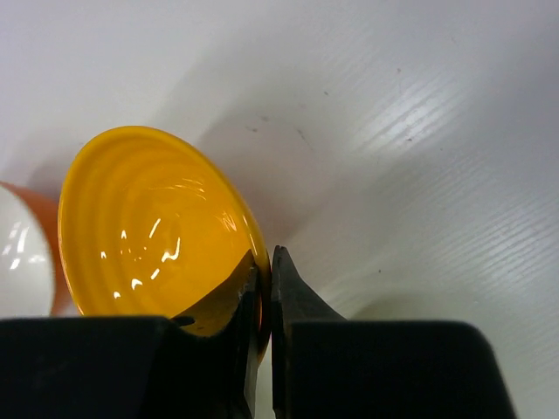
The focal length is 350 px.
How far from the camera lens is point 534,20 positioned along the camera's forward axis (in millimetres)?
169

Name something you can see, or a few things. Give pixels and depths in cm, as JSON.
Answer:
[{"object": "yellow-orange bowl", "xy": [148, 227], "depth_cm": 18.6}]

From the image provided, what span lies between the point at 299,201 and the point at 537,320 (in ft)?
0.484

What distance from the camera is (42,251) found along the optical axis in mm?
283

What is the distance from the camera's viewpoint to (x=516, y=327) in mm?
189

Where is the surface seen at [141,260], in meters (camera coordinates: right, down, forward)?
(-0.077, 0.027, 0.190)

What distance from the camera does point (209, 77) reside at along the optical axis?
0.221m

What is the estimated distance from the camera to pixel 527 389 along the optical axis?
192 mm

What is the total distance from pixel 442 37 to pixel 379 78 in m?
0.037

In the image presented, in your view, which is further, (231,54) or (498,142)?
(231,54)

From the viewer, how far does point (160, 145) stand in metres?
0.148

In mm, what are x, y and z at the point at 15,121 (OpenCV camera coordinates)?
(-212, -72, 272)

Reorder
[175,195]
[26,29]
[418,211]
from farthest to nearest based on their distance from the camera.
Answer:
[26,29]
[418,211]
[175,195]

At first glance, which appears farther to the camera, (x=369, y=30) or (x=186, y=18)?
(x=186, y=18)

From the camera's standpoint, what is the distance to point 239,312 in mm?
81

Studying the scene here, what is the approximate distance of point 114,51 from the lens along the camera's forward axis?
23.8 cm

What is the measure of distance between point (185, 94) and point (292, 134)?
78mm

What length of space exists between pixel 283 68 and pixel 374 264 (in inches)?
5.10
